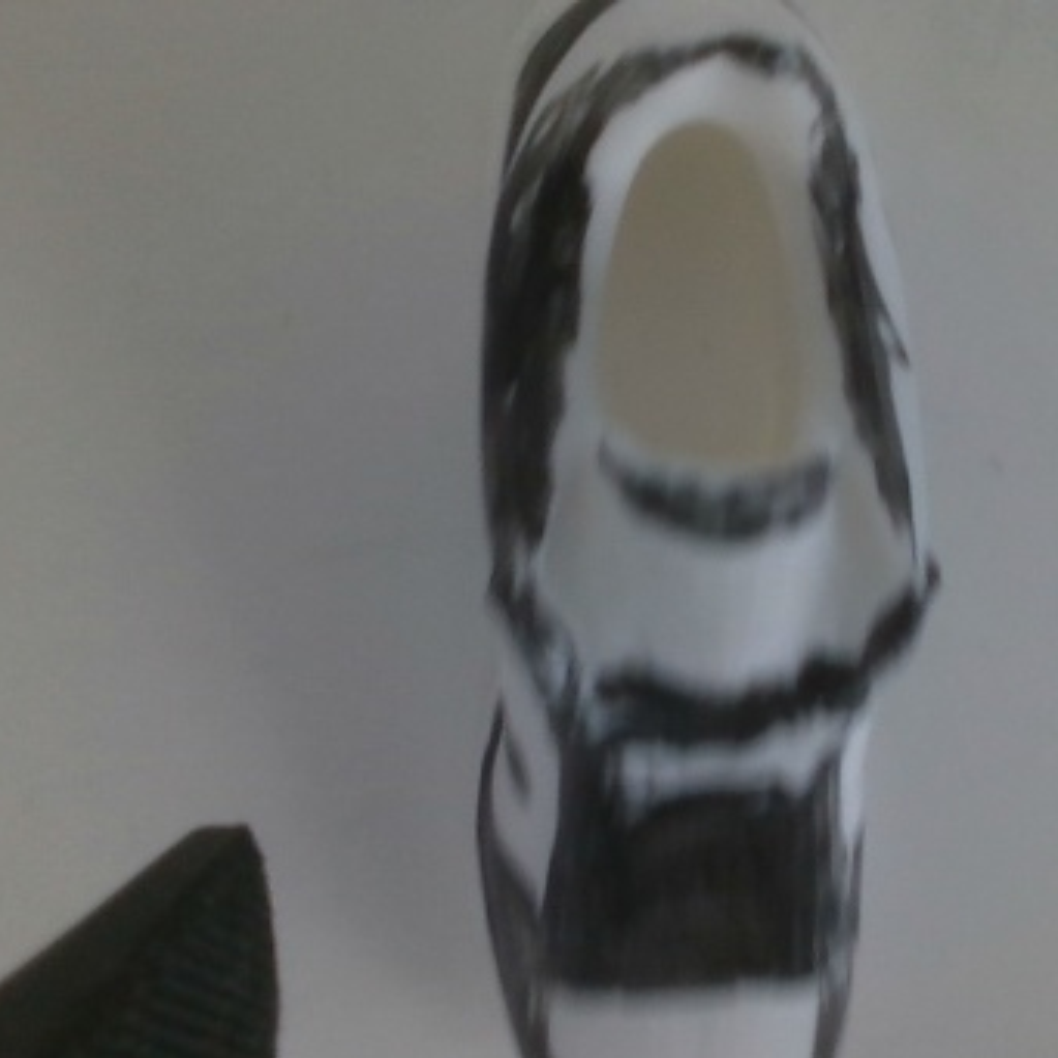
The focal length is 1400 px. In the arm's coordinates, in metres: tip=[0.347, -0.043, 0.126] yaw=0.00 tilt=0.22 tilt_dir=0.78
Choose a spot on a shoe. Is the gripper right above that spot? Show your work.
Shoe: at (693, 622)
Going straight down, the gripper lands at: (632, 744)
Gap right in the image ~ 0.007 m
Gap up in the image ~ 0.015 m
Image right, in the arm's axes = (cos(yaw), sin(yaw)) = (cos(0.00), sin(0.00)) = (1.000, 0.000)
Image up, in the arm's axes = (-sin(yaw), cos(yaw)) = (0.000, 1.000)
Move = gap right * image right + gap up * image up = 0.007 * (1.000, 0.000) + 0.015 * (0.000, 1.000) = (0.007, 0.015) m
Target = tip + move = (0.347, -0.043) + (0.007, 0.015) = (0.354, -0.028) m
Distance to move = sqrt(0.007**2 + 0.015**2) = 0.017 m
Lined up (within 0.02 m)? 0.017 < 0.02, so yes
